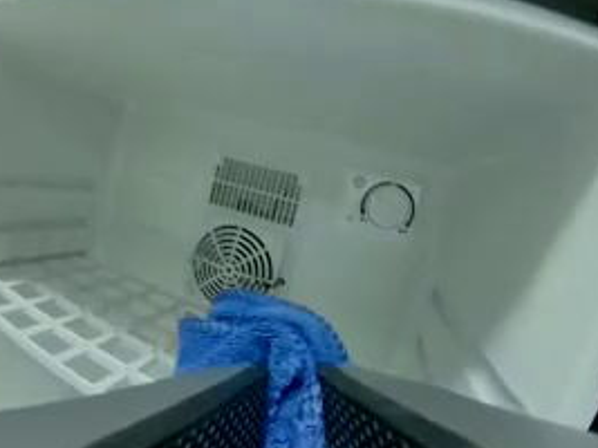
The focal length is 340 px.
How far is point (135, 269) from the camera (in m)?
0.34
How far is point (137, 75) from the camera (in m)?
0.23
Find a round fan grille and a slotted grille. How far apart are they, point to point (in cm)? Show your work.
Round fan grille: pixel (231, 256), depth ≈ 30.5 cm
Slotted grille: pixel (260, 191), depth ≈ 31.3 cm
Offset across the image ≈ 6.5 cm
Depth offset = 31.3 - 30.5 = 0.8 cm
Total distance = √(offset across the image² + depth offset²) = √(6.5² + 0.8²) = 6.5 cm
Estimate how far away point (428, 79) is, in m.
0.12
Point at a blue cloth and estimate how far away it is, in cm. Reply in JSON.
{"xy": [240, 332], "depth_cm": 12.1}
